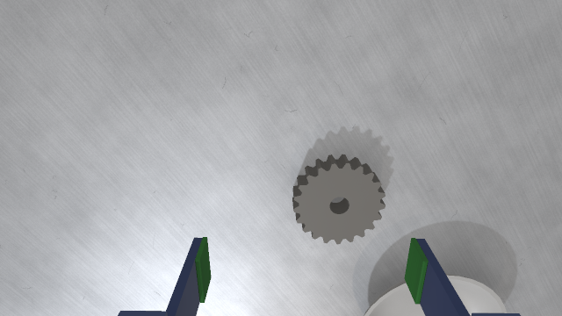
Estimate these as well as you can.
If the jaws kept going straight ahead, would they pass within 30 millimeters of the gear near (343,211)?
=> no
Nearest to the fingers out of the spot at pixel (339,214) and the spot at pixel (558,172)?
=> Closer one's the spot at pixel (339,214).
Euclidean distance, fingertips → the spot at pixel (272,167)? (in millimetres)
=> approx 97 millimeters
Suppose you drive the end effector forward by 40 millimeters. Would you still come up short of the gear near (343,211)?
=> yes
